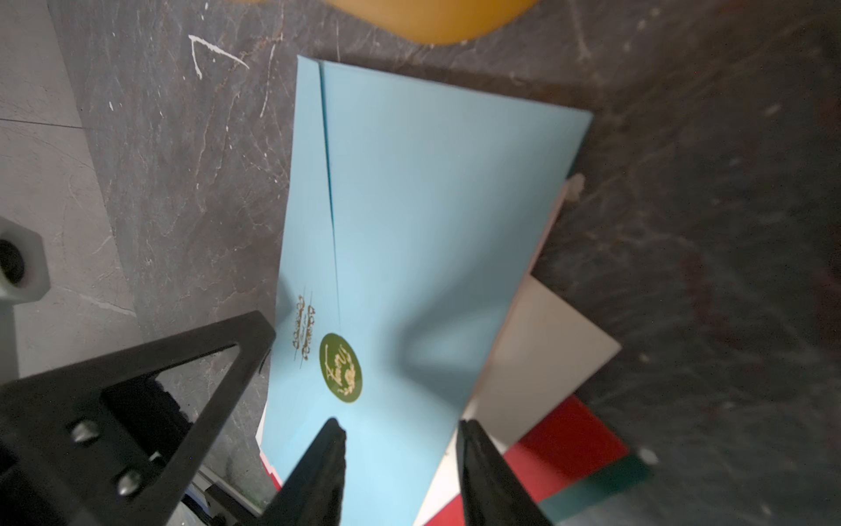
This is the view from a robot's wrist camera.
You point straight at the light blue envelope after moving 0.7 cm right and 7.0 cm up.
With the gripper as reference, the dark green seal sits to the left.
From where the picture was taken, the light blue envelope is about 9.8 cm away.
